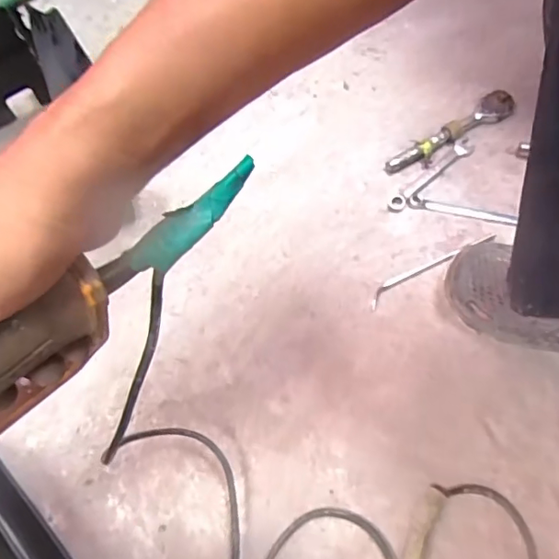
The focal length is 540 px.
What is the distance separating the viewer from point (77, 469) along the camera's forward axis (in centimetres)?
52.5

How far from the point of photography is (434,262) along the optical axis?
1.996ft

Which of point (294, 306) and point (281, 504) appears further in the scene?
point (294, 306)

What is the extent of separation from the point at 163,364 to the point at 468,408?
0.32 meters

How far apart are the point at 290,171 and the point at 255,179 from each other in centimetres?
4.6

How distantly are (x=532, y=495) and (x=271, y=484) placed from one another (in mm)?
248

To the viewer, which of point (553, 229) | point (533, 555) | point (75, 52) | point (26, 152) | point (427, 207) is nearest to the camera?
point (26, 152)

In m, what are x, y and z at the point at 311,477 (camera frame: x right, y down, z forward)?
(0.031, 0.192, 0.518)

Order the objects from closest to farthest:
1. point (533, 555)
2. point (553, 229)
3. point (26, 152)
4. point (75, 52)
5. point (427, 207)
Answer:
point (26, 152) → point (553, 229) → point (533, 555) → point (75, 52) → point (427, 207)

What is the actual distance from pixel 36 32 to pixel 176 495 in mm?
506

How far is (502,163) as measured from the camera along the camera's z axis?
0.67 metres

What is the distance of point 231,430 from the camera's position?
540 mm

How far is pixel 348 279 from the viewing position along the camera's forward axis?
608 mm

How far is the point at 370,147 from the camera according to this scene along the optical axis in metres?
0.69

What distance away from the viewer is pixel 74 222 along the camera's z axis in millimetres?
206

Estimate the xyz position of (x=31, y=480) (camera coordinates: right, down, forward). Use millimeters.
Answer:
(-240, 194, 519)

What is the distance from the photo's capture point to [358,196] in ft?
2.14

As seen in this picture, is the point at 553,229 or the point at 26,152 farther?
the point at 553,229

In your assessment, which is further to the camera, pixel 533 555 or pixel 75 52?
pixel 75 52

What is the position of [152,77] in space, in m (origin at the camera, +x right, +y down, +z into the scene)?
(-0.049, -0.077, 0.205)

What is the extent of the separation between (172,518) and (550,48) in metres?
0.48

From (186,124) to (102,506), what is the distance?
417 millimetres

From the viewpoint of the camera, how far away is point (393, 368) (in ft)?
1.85
